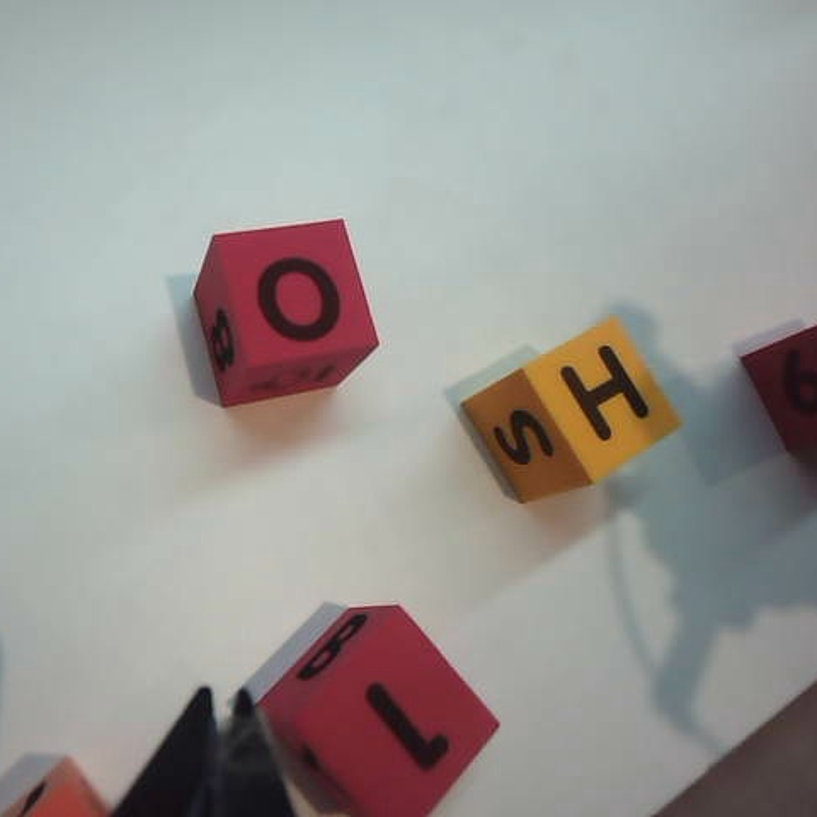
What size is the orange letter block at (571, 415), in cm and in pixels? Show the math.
Physical span ≈ 6.8 cm
Edges: (497, 461), (647, 370)
Apparent span = √((647 - 497)² + (461 - 370)²) = 175 px
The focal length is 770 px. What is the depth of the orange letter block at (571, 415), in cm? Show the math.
Distance = focal length × physical span / apparent span = 770 × 6.8 / 175 = 29.9 cm
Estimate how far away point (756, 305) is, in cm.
39.4
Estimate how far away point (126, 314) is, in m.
0.31
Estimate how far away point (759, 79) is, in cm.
44.1
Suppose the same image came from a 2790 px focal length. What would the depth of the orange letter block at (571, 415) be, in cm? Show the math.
Distance = focal length × physical span / apparent span = 2790 × 6.8 / 175 = 108.4 cm
